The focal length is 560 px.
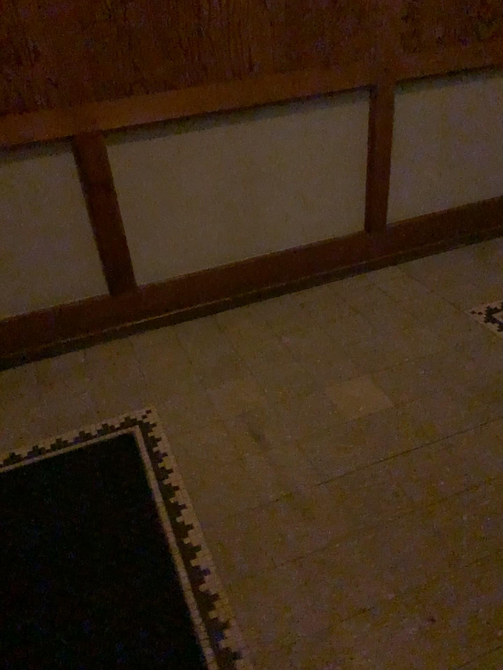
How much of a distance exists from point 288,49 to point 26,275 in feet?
4.48

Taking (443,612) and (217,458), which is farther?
(217,458)

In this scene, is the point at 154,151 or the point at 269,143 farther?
the point at 269,143

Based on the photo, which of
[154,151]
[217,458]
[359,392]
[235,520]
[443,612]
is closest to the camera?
[443,612]

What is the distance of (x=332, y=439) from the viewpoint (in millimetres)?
1879

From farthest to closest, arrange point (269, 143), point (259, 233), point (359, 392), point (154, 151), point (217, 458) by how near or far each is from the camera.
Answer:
point (259, 233)
point (269, 143)
point (154, 151)
point (359, 392)
point (217, 458)

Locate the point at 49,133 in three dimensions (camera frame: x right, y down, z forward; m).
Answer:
(-0.72, -0.70, 2.02)

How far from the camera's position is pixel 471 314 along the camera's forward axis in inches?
95.7

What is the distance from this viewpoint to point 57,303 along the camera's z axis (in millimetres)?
2355

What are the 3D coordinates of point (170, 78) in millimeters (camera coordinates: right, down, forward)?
(-296, -923, 2064)

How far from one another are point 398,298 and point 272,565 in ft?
4.87

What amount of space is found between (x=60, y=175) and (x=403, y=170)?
1569 mm

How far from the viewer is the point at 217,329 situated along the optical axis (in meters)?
2.49

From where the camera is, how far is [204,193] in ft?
7.79

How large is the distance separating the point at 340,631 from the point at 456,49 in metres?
2.33

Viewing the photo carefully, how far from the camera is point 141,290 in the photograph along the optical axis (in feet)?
8.11

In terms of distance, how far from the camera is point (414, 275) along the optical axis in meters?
2.77

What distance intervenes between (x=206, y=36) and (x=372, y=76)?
0.74 meters

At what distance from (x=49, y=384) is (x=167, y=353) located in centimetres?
49

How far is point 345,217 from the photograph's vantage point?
269 cm

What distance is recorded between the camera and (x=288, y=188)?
98.5 inches

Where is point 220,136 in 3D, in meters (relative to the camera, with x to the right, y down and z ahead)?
(-0.12, -0.78, 2.27)

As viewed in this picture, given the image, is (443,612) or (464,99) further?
(464,99)
